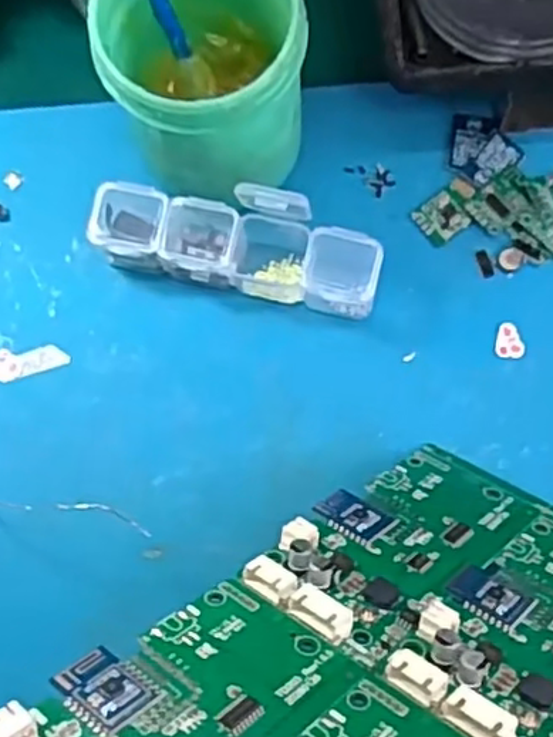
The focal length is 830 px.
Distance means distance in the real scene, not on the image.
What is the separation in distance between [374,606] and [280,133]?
156 mm

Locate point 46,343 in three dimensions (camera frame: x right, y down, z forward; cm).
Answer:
(-8.3, -0.7, 31.0)

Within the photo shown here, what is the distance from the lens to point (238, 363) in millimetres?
300

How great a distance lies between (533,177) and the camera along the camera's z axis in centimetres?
31.2

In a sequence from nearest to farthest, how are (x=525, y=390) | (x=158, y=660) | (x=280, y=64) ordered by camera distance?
1. (x=158, y=660)
2. (x=280, y=64)
3. (x=525, y=390)

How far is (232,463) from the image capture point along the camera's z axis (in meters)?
0.291

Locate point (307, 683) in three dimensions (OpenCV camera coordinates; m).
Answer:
(0.008, 0.075, 0.190)

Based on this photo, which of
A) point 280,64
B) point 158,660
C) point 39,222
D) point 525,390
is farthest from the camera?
point 39,222

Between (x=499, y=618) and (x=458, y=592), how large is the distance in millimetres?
13

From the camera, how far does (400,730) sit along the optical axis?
18.0 cm

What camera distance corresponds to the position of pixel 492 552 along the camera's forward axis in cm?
23.9

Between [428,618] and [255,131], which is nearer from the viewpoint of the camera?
[428,618]

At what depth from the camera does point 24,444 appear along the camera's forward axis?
0.301m

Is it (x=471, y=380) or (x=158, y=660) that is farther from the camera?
(x=471, y=380)

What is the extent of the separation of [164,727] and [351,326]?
0.167m

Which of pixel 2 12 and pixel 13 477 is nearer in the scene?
pixel 13 477

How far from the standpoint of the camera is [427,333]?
0.301m

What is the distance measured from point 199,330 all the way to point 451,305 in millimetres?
91

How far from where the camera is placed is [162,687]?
185mm

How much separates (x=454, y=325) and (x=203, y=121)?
11.1cm

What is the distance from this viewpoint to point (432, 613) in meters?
0.206

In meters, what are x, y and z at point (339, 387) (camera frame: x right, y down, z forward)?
(0.022, 0.008, 0.297)

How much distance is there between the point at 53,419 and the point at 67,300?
44 mm
